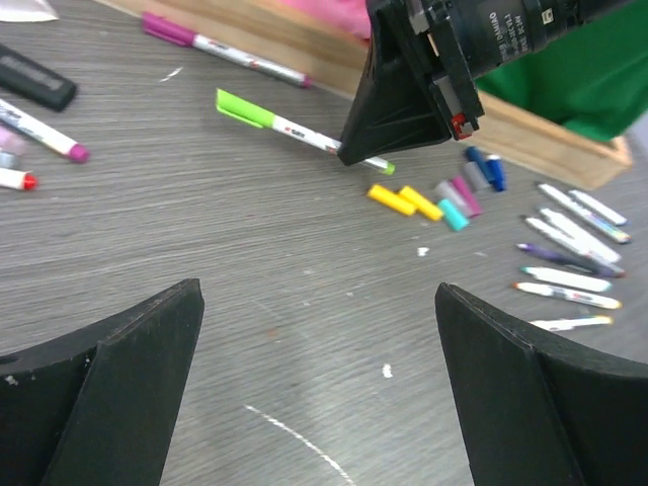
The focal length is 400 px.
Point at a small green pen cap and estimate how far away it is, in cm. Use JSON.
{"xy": [230, 105], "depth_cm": 26.4}
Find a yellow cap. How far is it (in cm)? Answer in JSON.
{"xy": [381, 194], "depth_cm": 32.2}
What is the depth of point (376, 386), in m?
0.257
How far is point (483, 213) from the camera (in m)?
0.379
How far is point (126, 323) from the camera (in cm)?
9.8
